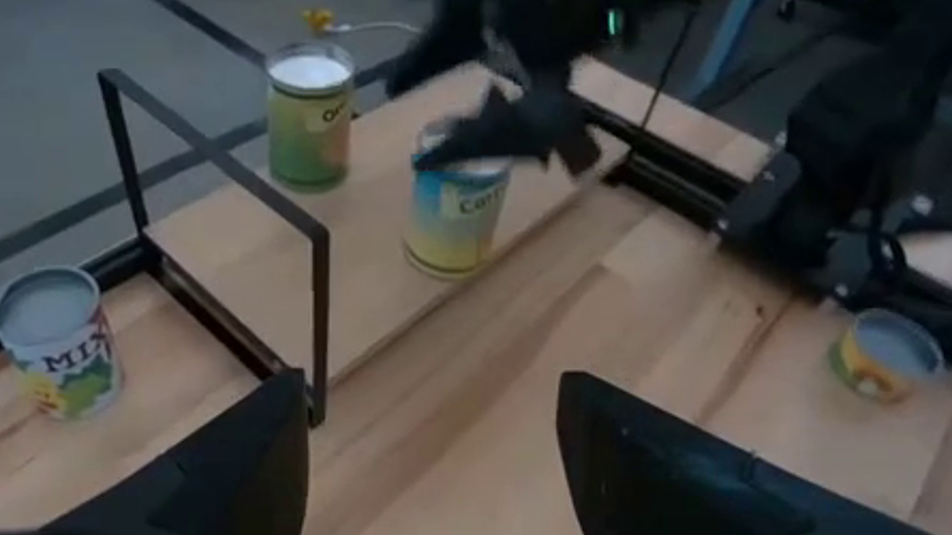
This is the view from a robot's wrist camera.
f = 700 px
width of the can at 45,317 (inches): 2.2
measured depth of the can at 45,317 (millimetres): 424
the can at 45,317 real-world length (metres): 0.099
